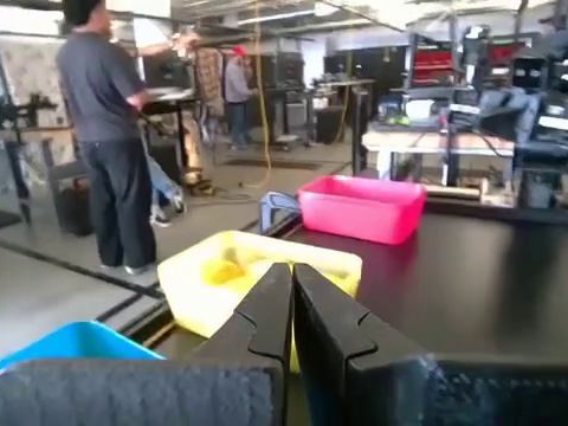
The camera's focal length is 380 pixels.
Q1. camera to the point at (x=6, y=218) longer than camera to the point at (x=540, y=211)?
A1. yes

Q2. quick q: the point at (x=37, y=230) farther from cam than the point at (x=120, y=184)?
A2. yes

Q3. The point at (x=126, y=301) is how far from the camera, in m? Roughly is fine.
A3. 2.0 meters

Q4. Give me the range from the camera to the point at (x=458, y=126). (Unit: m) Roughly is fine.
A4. 0.6 meters

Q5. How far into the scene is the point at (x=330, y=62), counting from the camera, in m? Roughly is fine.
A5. 5.0 meters

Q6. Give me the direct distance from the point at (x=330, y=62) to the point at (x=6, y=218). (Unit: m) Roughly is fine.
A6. 4.1 meters

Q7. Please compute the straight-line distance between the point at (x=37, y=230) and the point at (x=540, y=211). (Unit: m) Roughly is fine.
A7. 3.3 meters

